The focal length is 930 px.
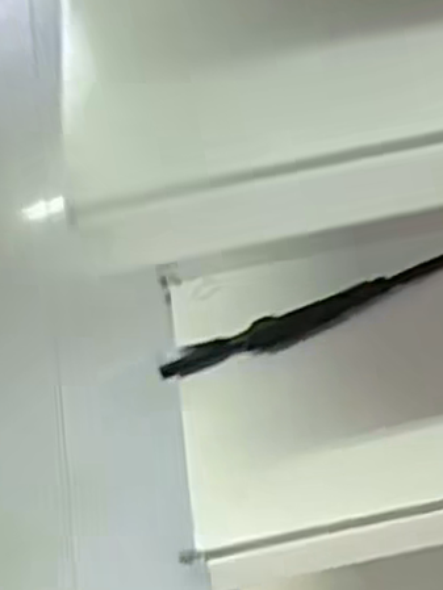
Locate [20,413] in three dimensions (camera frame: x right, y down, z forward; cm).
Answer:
(-48.2, 28.8, 230.8)

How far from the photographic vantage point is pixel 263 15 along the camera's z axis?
0.747 meters

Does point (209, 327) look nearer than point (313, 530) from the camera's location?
No

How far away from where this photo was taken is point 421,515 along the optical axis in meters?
0.685

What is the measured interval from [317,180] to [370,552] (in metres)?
0.367

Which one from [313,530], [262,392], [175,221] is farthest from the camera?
[262,392]

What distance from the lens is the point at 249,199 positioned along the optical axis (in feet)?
1.410

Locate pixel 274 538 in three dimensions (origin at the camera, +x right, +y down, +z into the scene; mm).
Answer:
(40, 183, 690)

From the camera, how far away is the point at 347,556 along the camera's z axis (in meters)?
0.693

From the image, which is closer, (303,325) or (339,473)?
(339,473)

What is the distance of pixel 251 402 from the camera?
30.63 inches

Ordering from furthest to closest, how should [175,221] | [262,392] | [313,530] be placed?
1. [262,392]
2. [313,530]
3. [175,221]

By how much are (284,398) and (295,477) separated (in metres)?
0.078

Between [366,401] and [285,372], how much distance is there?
0.075 meters

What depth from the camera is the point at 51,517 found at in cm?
216.3

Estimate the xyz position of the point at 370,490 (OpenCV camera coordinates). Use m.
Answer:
(0.115, 0.151, 0.701)

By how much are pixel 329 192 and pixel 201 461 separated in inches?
14.68

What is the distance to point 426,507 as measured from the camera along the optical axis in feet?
2.247

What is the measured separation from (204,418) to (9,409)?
1.646 metres

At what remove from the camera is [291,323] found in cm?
83.1

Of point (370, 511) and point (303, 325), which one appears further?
point (303, 325)

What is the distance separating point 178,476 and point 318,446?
0.544 metres

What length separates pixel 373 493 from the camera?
69.9 centimetres
